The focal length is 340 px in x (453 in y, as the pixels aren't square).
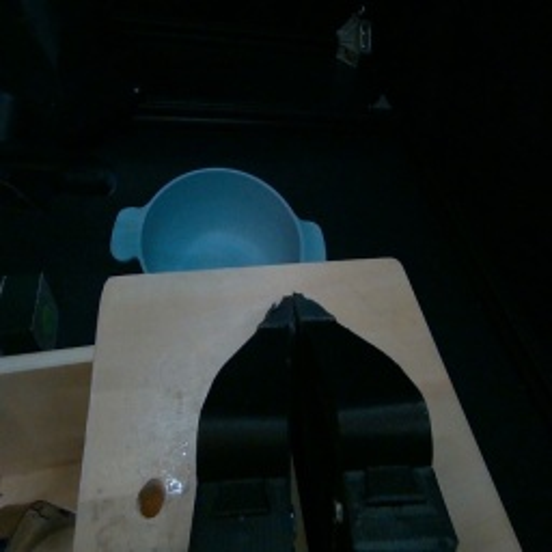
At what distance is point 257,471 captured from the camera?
0.071 meters

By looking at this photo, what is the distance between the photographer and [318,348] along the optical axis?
99 millimetres

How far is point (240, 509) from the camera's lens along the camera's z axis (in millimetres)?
68

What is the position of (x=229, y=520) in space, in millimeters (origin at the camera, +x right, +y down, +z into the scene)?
(-9, 37, 67)

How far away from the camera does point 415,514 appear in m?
0.066

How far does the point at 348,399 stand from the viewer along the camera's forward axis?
7.7 centimetres

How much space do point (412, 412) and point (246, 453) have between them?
0.036 metres

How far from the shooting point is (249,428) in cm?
7.2

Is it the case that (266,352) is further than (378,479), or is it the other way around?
(266,352)

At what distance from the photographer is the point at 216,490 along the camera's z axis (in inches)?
2.79

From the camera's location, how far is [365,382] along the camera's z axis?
8.2cm

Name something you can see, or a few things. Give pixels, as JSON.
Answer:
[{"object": "box", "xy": [195, 346]}]

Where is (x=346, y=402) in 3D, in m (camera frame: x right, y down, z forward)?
(0.016, 0.021, 0.076)

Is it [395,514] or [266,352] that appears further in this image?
[266,352]
